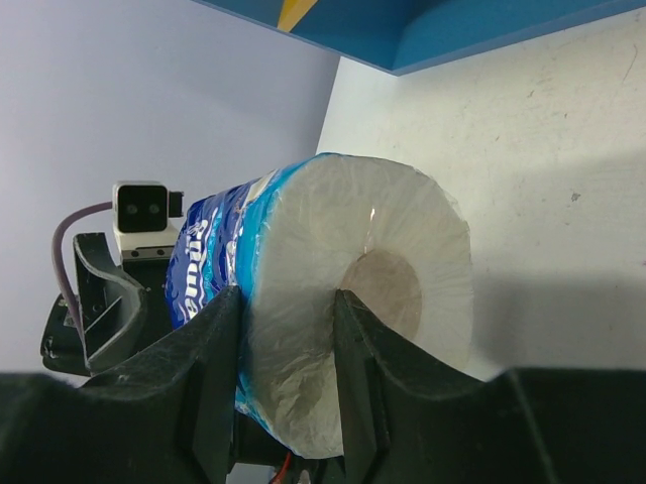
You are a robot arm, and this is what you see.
- What's the camera's distance to the surface at (206,121)?
- 715 mm
- Estimate the distance that separates the surface at (531,231) and the surface at (598,91).
- 81 mm
- the surface at (531,231) or the surface at (397,341) nearer to camera
- the surface at (397,341)
- I want to know how far the surface at (598,91) is from the camera.
- 239 mm
